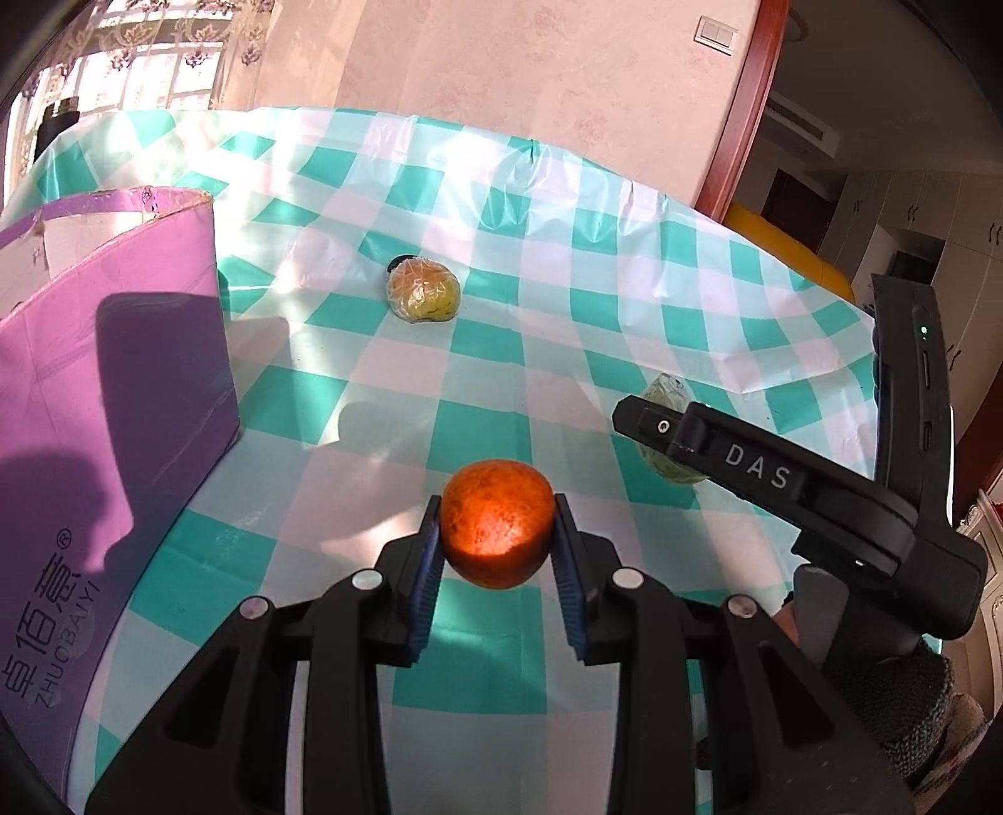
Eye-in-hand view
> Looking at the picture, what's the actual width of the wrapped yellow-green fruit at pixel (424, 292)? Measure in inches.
~2.4 inches
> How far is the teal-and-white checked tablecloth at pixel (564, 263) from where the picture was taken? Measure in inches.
~16.6 inches
